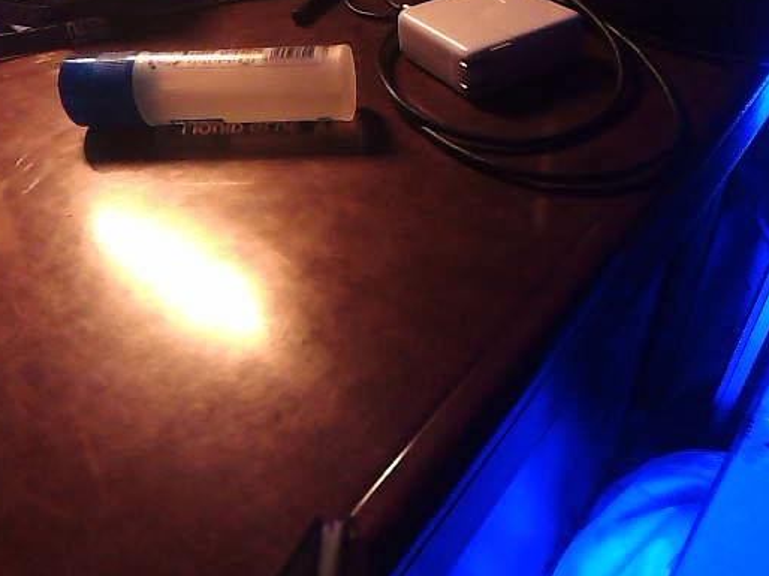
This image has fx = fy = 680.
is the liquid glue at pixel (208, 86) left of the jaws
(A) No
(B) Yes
(B) Yes
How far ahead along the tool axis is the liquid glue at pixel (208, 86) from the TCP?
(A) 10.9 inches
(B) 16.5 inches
(A) 10.9 inches
